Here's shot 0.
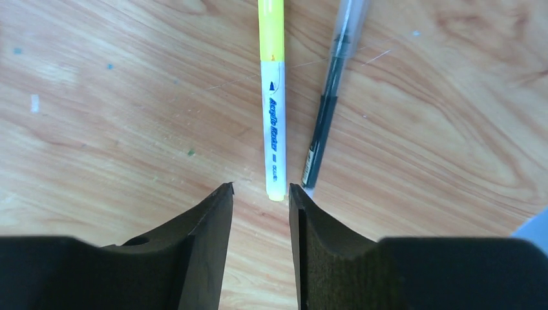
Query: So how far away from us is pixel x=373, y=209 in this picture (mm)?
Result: 213 millimetres
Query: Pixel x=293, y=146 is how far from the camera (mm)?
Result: 183 millimetres
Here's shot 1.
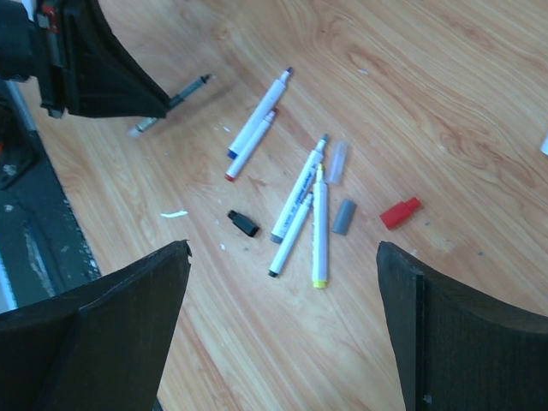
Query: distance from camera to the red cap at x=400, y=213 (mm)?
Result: 296 millimetres
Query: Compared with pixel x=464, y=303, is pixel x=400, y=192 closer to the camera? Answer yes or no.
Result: no
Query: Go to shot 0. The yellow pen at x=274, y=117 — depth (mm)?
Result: 159 millimetres
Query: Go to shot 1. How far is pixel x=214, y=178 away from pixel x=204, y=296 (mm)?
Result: 120 millimetres
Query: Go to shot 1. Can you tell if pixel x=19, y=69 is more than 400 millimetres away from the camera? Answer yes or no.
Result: no
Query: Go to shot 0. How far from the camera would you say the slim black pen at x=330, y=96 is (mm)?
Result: 160 millimetres
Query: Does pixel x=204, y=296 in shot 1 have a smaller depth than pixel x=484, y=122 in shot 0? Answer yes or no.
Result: no
